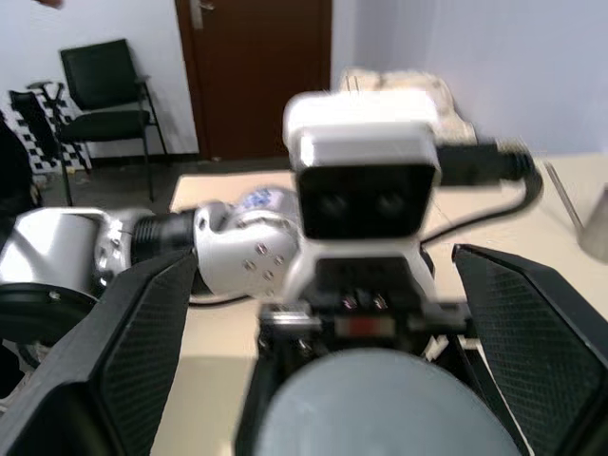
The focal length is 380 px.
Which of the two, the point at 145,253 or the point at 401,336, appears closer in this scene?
the point at 401,336

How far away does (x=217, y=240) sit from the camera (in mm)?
212

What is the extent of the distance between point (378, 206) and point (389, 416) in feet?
0.219

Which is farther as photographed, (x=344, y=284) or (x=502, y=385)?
(x=344, y=284)

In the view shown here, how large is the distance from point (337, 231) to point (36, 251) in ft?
0.602

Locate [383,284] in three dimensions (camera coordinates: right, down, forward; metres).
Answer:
(0.028, 0.019, 0.125)

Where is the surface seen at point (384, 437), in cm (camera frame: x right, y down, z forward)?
(1.5, 3.8, 6.8)

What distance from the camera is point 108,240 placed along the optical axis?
0.738 ft

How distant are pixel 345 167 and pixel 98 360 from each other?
0.078m

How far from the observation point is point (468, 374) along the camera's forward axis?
0.363 ft

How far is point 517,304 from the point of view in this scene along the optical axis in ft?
0.250

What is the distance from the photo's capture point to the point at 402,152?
0.351ft

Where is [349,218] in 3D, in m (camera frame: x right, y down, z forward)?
(0.016, -0.003, 0.127)

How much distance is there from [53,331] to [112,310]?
0.621ft

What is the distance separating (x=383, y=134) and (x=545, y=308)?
62 millimetres

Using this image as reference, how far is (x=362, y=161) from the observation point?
0.108 m

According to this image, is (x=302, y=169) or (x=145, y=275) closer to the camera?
(x=145, y=275)

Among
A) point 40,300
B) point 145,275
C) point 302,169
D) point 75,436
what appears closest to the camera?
point 75,436

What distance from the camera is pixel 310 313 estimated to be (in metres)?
0.120

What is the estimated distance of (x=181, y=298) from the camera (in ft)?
0.293

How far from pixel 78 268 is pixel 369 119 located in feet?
0.632

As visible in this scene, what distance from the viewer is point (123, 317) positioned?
0.212ft

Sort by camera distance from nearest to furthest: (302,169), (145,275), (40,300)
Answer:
(145,275) → (302,169) → (40,300)
